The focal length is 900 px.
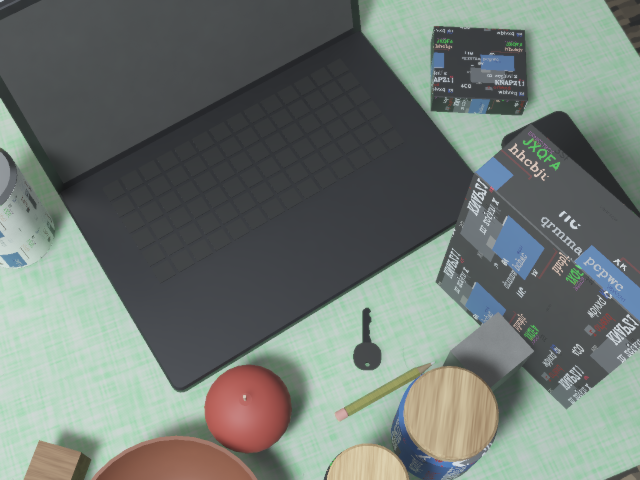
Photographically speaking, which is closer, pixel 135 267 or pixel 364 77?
pixel 135 267

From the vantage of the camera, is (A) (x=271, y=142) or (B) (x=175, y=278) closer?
(B) (x=175, y=278)

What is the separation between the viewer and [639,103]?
0.885m

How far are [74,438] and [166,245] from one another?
0.183 m

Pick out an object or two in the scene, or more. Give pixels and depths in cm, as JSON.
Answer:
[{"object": "jar", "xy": [444, 423], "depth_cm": 65.9}, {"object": "pencil", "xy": [381, 392], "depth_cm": 76.5}]

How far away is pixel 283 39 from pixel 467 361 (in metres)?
0.349

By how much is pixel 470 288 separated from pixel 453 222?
0.287 ft

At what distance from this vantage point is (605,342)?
2.055 ft

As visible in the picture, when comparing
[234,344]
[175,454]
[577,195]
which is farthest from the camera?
[234,344]

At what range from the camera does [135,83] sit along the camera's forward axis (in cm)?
78.9

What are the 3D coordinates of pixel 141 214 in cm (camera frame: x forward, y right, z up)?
(82.3, -16.3, 2.3)

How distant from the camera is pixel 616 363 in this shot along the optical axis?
635 mm

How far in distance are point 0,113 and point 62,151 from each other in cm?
12.3

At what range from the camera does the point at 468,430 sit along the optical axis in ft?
2.157

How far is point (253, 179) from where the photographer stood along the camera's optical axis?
0.836 meters

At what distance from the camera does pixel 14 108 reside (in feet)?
2.419

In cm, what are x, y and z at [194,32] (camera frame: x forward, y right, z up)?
(78.5, -10.9, 18.1)

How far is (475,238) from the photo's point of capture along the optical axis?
68.1 cm
